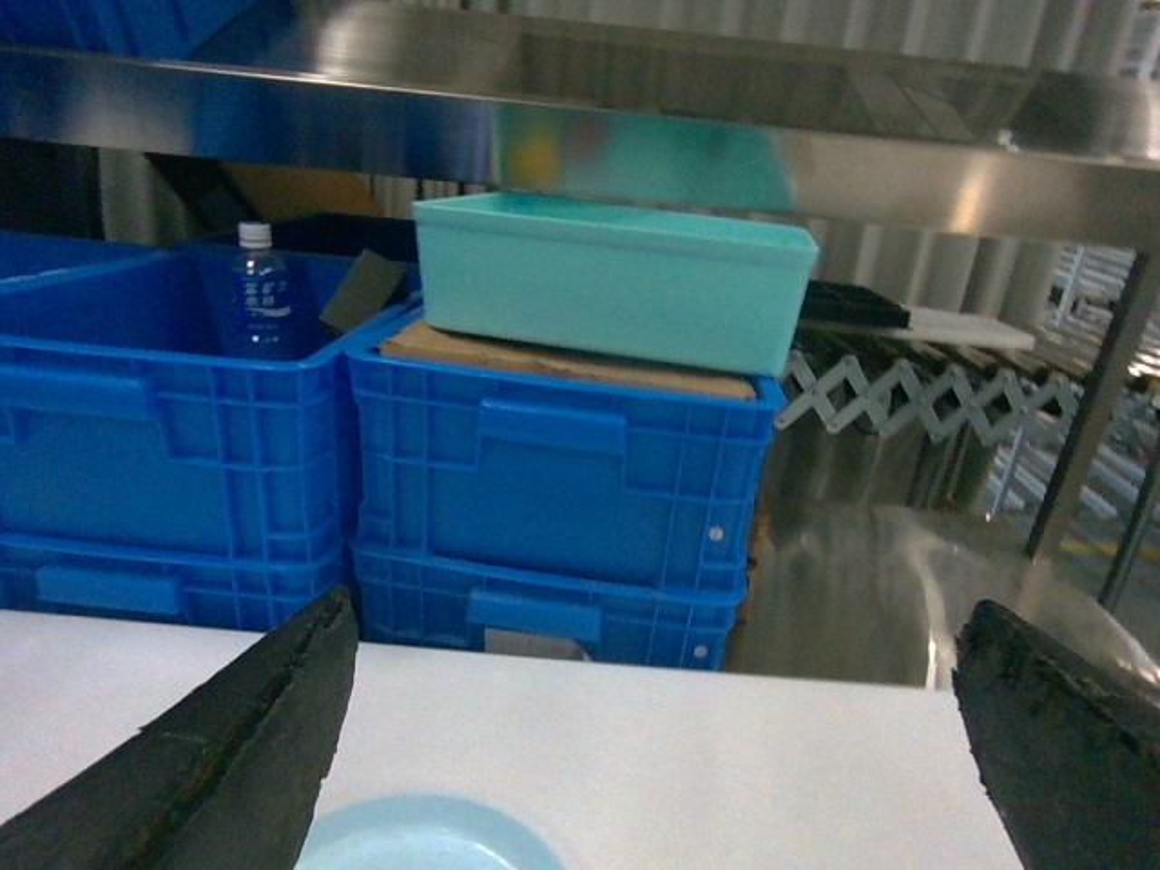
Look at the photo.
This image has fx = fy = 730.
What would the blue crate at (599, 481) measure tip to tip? Judging from the image, the blue crate at (599, 481) is about 11.5 inches long.
